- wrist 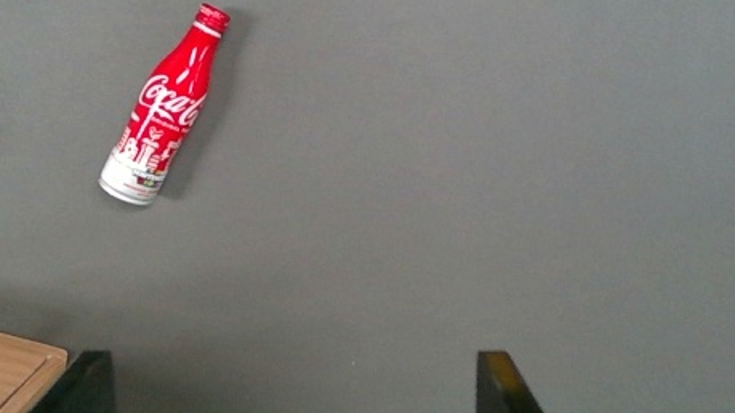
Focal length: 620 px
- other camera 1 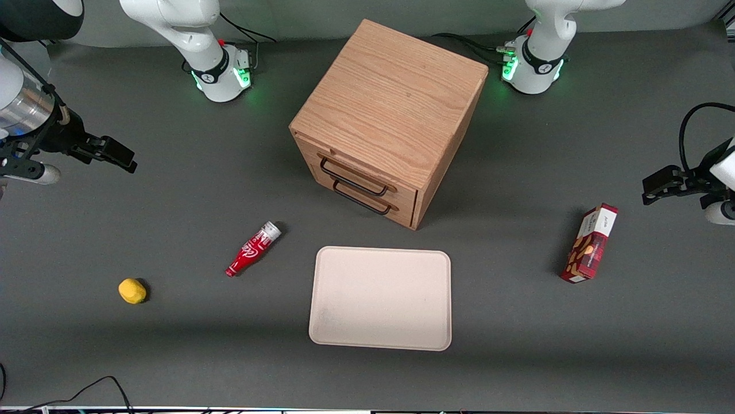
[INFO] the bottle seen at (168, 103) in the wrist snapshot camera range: 54.0 centimeters
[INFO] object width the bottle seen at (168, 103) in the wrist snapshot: 5.4 centimeters
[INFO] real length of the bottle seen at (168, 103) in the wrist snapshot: 19.4 centimeters
